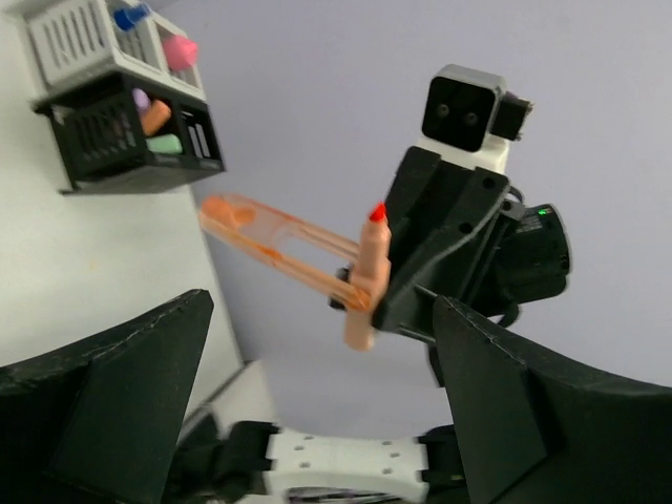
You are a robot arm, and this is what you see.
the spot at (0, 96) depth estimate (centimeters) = 45
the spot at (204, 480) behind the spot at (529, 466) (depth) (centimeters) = 45
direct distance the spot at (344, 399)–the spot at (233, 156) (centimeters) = 52
